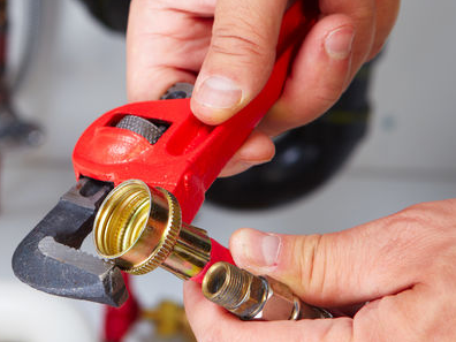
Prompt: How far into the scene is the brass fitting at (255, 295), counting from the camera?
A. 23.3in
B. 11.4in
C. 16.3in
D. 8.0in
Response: C

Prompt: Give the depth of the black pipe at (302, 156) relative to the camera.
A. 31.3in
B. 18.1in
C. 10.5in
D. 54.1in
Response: A

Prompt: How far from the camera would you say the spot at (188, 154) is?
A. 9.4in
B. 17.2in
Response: B

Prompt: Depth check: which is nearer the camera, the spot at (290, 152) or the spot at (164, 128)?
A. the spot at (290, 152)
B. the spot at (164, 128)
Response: B

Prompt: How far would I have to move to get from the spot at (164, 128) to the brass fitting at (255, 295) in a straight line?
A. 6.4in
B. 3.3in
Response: B

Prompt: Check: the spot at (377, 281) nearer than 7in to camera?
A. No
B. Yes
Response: A

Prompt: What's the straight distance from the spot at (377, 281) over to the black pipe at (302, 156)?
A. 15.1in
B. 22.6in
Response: A

